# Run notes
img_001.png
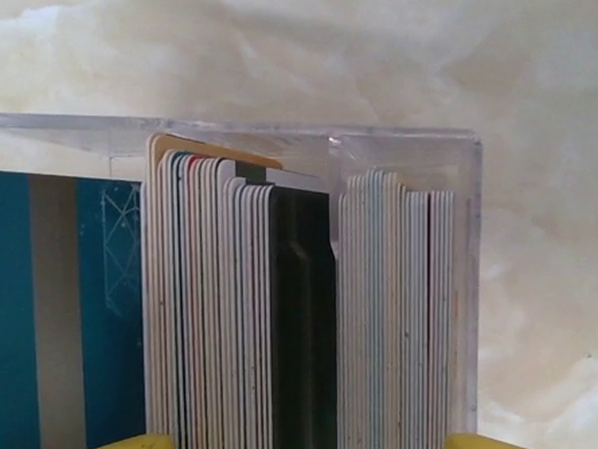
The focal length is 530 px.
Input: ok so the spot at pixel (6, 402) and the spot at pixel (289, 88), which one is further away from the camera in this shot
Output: spot at pixel (289, 88)
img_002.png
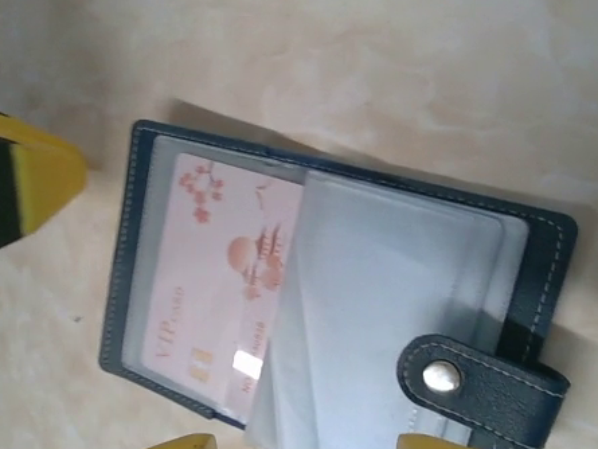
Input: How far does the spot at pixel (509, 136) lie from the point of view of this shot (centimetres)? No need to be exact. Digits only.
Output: 15
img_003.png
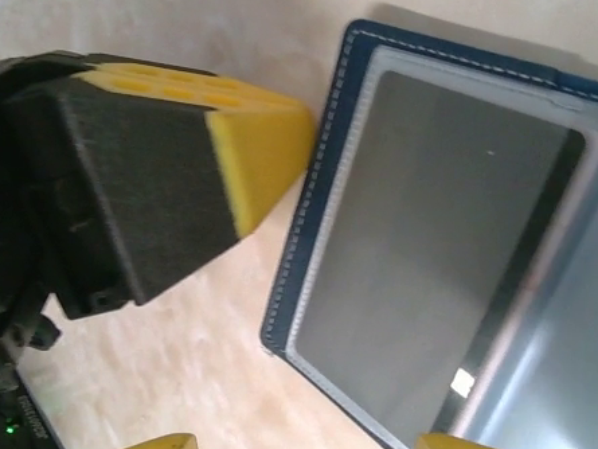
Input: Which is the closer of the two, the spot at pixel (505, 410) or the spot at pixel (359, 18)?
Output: spot at pixel (505, 410)
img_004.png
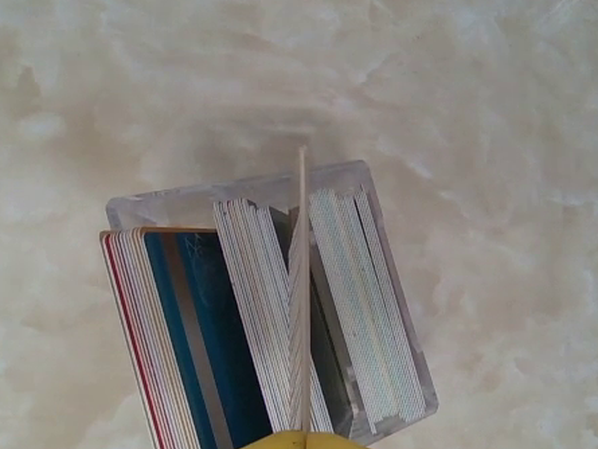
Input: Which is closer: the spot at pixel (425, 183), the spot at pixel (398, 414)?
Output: spot at pixel (398, 414)
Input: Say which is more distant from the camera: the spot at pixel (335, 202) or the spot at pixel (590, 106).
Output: spot at pixel (590, 106)
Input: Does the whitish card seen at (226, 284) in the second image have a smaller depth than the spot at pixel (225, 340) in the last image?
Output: no
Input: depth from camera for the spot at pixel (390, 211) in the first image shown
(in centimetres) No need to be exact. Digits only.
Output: 10
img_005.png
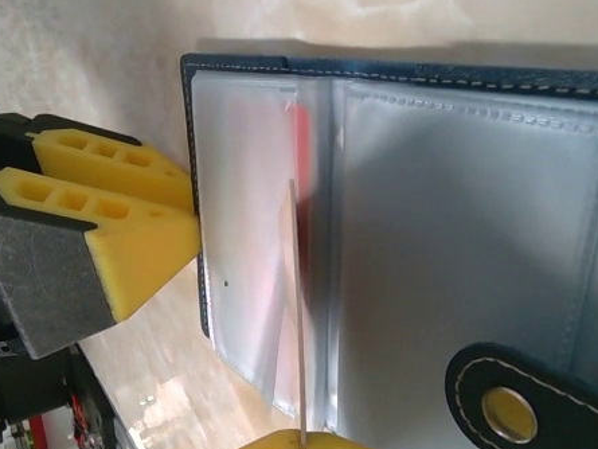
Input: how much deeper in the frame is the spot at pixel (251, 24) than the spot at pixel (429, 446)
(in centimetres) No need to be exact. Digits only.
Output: 4
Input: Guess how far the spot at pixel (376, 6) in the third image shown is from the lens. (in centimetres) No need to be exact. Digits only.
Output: 15
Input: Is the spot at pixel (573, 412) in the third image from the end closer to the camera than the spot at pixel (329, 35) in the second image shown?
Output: yes
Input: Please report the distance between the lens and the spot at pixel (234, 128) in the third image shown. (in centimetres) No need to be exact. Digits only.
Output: 13
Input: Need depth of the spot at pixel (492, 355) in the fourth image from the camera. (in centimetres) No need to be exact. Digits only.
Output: 26
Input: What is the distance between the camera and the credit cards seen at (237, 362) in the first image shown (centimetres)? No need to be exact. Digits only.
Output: 9
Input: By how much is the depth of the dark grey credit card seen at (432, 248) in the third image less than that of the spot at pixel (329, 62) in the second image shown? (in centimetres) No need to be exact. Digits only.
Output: 5
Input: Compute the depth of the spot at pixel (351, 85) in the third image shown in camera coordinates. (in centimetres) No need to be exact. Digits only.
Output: 15
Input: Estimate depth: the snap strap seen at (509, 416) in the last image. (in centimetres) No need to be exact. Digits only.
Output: 8
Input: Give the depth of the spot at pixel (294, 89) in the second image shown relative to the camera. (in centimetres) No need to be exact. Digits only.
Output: 19
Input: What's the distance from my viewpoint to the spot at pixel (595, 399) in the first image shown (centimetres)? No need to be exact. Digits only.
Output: 17
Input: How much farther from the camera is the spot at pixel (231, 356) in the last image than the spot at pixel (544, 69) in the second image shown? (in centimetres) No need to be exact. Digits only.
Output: 3
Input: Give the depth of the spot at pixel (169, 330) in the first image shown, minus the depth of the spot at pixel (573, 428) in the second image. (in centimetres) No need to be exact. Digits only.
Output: -5
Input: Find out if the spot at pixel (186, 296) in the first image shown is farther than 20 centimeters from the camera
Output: no
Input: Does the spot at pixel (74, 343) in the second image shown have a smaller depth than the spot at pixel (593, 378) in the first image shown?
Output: no
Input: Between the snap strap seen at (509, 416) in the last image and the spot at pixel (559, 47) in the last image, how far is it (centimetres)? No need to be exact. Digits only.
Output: 6
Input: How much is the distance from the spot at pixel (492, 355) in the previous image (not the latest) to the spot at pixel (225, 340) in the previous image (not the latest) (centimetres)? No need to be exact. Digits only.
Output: 16
